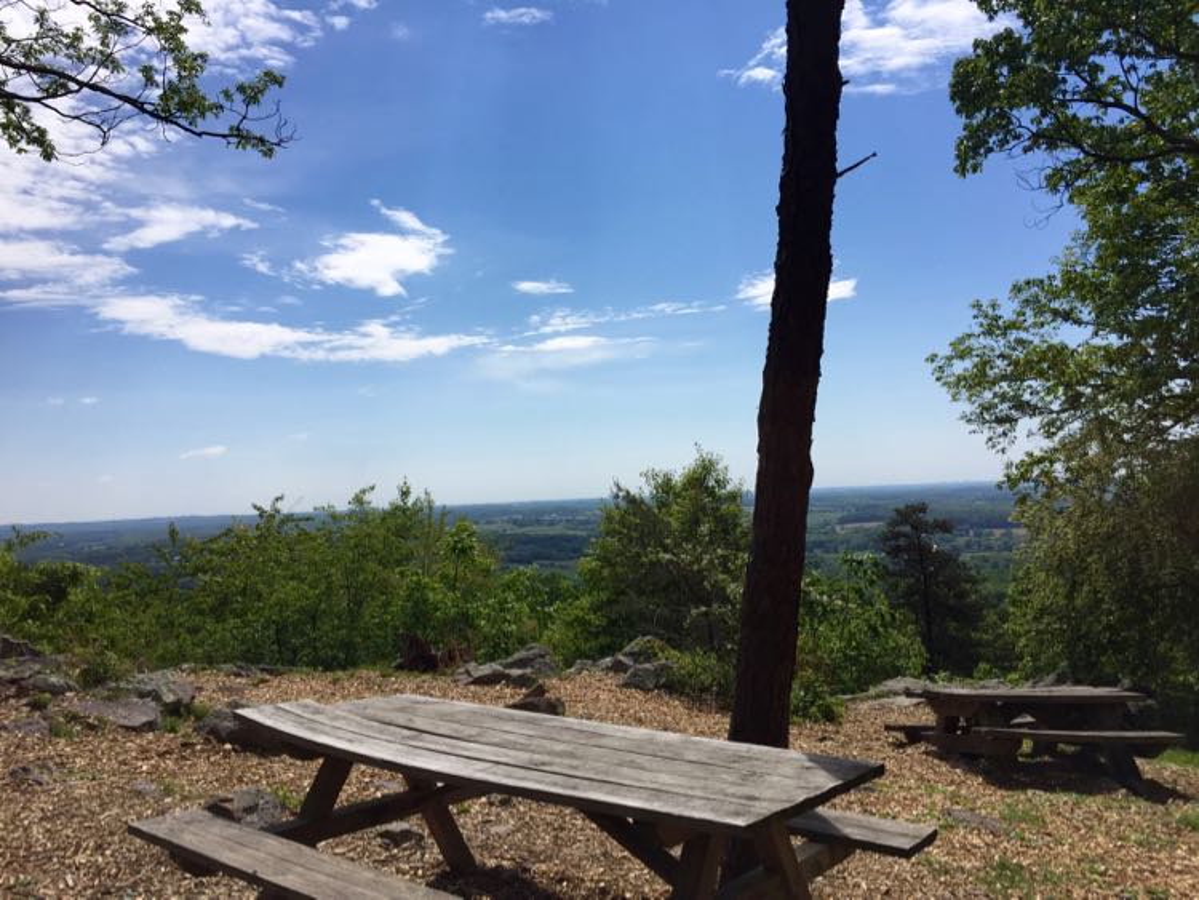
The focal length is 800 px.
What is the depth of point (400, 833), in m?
4.885
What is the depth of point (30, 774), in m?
5.480
